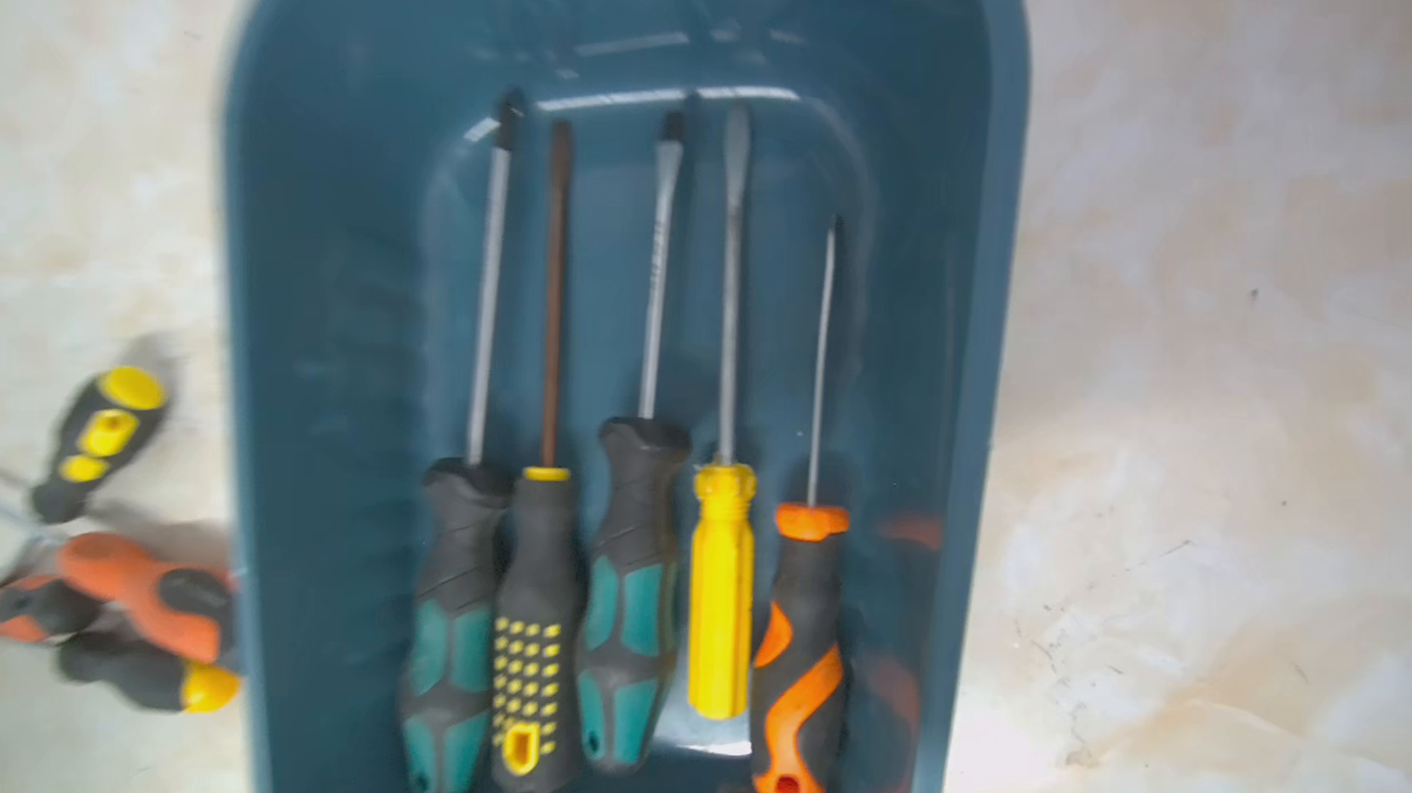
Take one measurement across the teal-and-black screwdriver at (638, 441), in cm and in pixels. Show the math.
True size ≈ 2.6 cm
Opposite edges: (600, 439), (690, 445)
Size in the image = √((690 - 600)² + (445 - 439)²) = 90 px
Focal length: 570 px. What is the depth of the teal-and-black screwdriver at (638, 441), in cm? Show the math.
Distance = focal length · true size / size in the image = 570 · 2.6 / 90 = 16.5 cm
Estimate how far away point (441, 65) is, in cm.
15.0
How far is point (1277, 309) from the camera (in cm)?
13.6
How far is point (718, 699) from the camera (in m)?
0.17
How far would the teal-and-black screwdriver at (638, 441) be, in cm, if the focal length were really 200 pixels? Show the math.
Distance = focal length · true size / size in the image = 200 · 2.6 / 90 = 5.8 cm
